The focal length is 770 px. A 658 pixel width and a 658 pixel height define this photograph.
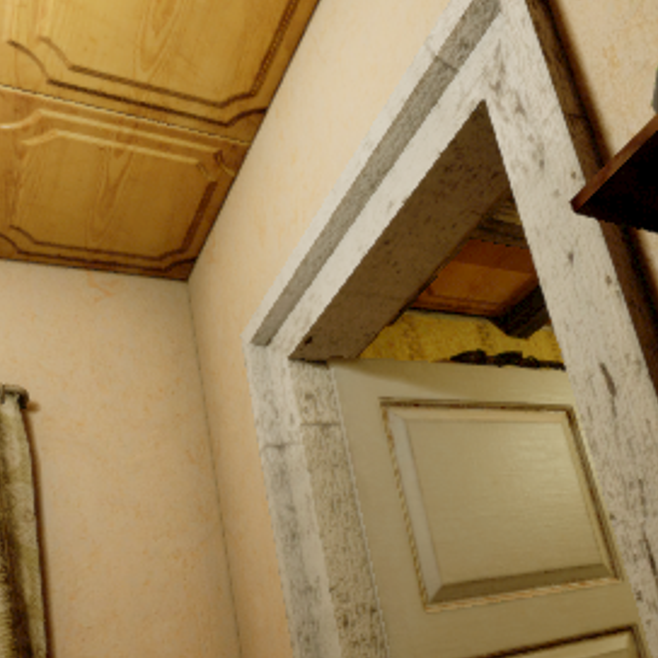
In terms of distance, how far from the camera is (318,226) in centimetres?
218

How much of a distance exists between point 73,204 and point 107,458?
88 cm

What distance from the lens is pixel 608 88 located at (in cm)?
130

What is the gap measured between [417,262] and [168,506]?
1432mm

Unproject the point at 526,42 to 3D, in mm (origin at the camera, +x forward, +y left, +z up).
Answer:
(1421, -357, 496)

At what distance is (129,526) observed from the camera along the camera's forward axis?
2.85m

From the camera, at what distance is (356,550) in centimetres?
220

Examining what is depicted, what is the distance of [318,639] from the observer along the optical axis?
2.16 m

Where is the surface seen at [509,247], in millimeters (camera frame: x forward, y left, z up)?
(3594, -844, 365)

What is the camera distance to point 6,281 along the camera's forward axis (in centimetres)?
318

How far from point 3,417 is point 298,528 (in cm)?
109

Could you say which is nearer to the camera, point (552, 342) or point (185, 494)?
point (185, 494)

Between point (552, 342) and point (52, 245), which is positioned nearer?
point (52, 245)

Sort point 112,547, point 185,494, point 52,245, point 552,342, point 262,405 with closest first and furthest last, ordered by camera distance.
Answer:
point 262,405 → point 112,547 → point 185,494 → point 52,245 → point 552,342

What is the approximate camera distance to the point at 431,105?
70.3 inches

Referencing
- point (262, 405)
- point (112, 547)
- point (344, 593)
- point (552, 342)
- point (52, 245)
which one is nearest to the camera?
point (344, 593)

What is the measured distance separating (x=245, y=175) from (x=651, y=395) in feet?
6.74

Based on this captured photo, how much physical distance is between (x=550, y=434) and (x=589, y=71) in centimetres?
162

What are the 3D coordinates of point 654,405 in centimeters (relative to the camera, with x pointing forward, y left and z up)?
(106, -47, -11)

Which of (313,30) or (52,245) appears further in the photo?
(52,245)

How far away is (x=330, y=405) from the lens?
7.98 feet

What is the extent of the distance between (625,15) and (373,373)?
4.73 ft

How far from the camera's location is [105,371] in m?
3.14
